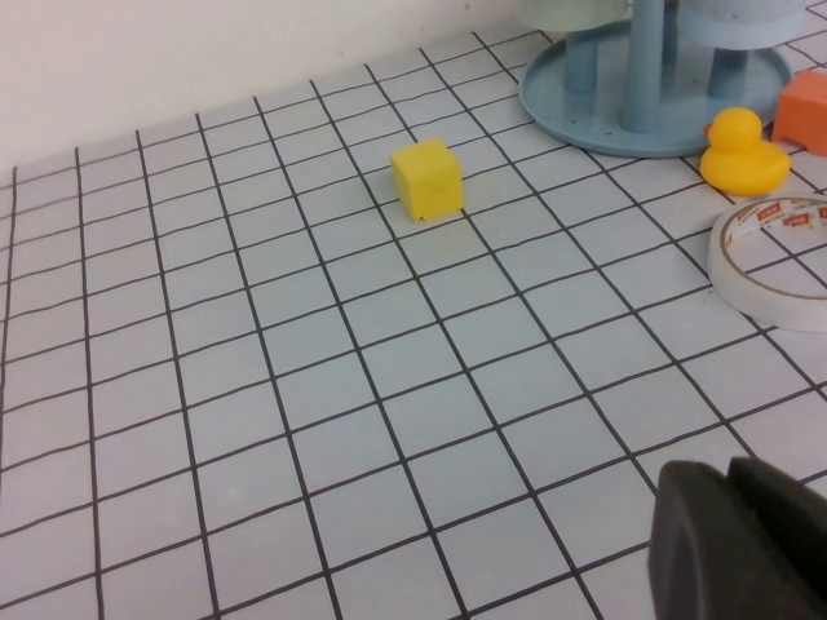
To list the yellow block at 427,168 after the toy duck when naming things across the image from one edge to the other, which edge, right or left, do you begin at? right
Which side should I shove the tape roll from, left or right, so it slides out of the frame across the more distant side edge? right
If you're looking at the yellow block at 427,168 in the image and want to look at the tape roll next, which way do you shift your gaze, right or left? right
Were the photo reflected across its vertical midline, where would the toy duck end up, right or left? left
